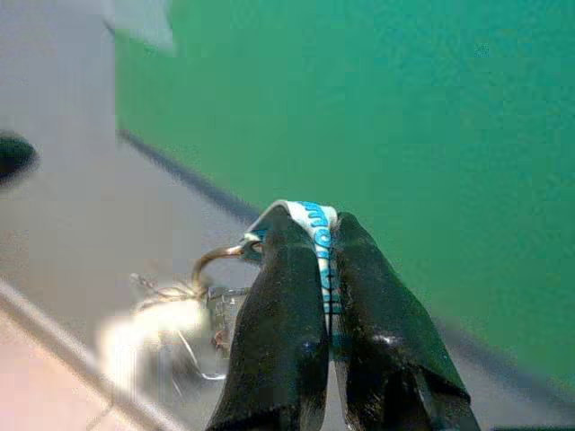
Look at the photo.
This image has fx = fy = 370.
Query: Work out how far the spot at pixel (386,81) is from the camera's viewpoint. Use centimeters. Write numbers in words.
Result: Twenty-one centimetres
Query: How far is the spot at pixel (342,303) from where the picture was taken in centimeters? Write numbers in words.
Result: Seven centimetres
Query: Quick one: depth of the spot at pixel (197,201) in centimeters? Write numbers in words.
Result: Thirty-four centimetres
